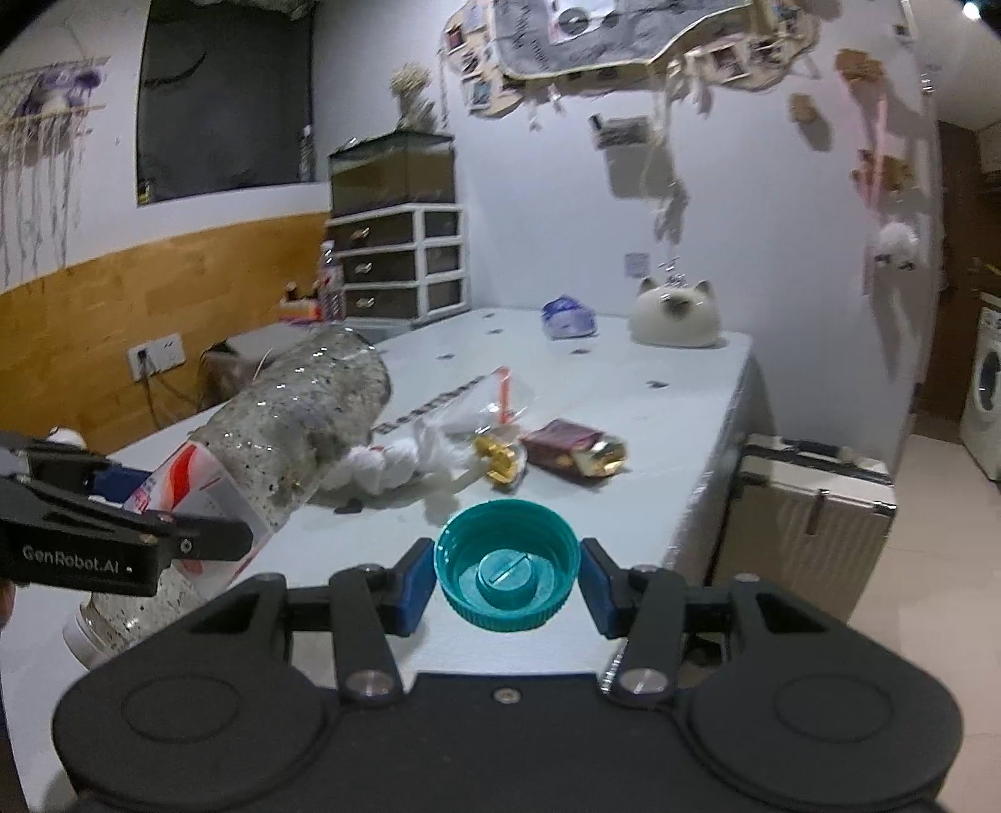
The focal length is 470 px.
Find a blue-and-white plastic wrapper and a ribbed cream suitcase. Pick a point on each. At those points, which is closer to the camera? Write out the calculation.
Blue-and-white plastic wrapper: at (568, 317), depth: about 87.0 cm
Ribbed cream suitcase: at (807, 515), depth: about 73.5 cm
Depths: 73.5 < 87.0
Answer: ribbed cream suitcase
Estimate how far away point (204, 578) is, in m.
0.160
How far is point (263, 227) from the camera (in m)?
1.187
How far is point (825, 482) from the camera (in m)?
0.738
